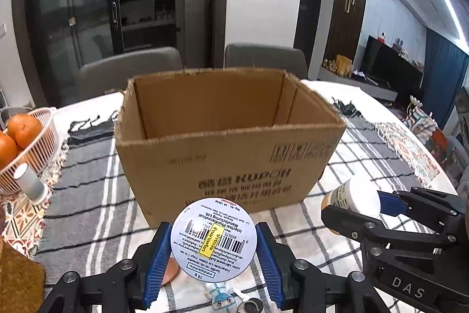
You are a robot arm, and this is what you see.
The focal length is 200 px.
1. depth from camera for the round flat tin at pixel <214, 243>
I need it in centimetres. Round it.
10cm
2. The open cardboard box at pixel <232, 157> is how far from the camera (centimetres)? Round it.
18cm
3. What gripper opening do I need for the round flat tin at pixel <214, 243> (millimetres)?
47mm
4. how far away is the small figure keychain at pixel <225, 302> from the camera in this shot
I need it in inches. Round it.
7in
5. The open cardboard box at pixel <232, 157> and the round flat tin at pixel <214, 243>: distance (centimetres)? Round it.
9cm
